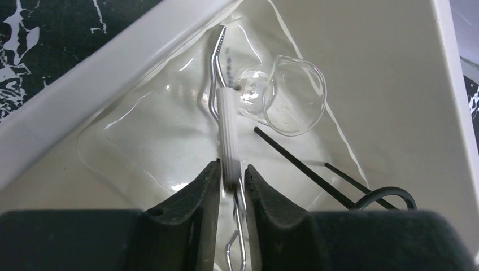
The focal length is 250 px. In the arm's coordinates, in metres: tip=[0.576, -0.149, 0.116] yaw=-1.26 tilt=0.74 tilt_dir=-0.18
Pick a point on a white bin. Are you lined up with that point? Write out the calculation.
White bin: at (391, 134)
Where the gripper would land if lowered straight down: (231, 166)
Offset right in the picture: about 0.136 m
Offset up in the picture: about 0.010 m
Picture right, in the arm's axes = (cos(yaw), sin(yaw)) = (cos(-1.26), sin(-1.26)) = (0.306, -0.952)
Picture up, in the arm's axes = (-sin(yaw), cos(yaw)) = (0.952, 0.306)
Move = offset right * picture right + offset up * picture up = 0.136 * (0.306, -0.952) + 0.010 * (0.952, 0.306) = (0.051, -0.126) m
New position = tip + move = (0.576, -0.149) + (0.051, -0.126) = (0.627, -0.275) m
Length of the move = sqrt(0.051^2 + (-0.126)^2) = 0.136 m
Lined up (within 0.02 m)? 0.136 >= 0.02, so no
